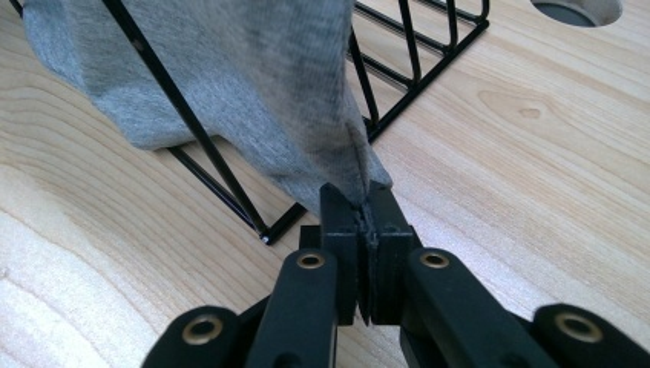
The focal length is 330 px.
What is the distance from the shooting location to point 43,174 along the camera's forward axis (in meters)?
0.134

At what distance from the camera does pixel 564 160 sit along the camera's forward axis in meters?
0.137

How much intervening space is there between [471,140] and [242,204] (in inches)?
4.02

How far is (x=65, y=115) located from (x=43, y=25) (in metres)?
0.052

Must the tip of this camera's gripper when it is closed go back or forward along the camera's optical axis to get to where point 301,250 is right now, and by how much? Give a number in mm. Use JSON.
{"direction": "back", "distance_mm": 40}

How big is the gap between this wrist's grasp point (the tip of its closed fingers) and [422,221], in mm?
30

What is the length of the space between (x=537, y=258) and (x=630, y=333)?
1.26 inches

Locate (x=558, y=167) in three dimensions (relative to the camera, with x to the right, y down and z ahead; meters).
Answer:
(0.096, -0.006, 0.135)

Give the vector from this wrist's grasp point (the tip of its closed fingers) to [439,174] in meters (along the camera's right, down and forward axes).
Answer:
(0.037, -0.010, 0.021)

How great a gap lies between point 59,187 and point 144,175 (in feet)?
0.110

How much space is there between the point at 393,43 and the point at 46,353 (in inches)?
7.41

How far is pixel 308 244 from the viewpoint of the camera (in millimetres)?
86

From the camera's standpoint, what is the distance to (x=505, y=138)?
0.142 meters

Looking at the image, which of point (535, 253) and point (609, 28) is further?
point (609, 28)

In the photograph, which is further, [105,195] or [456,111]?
[456,111]

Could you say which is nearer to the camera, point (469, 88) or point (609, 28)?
point (469, 88)

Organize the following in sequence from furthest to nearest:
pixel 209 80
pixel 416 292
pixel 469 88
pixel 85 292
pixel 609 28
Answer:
pixel 609 28, pixel 469 88, pixel 209 80, pixel 85 292, pixel 416 292

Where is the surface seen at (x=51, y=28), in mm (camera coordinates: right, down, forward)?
(-132, -75, 160)

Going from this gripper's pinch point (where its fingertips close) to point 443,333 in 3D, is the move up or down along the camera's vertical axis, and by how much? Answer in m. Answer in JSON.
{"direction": "down", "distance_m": 0.018}

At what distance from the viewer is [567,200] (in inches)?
5.02

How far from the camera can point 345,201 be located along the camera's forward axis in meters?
0.088

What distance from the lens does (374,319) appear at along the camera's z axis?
0.256 feet

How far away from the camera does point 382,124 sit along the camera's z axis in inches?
5.61

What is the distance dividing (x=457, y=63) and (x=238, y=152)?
0.115m

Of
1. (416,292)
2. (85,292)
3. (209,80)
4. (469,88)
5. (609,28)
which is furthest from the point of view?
(609,28)

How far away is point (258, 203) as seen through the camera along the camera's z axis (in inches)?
5.01

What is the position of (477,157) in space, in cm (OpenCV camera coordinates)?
(6.3, -1.1, 13.7)
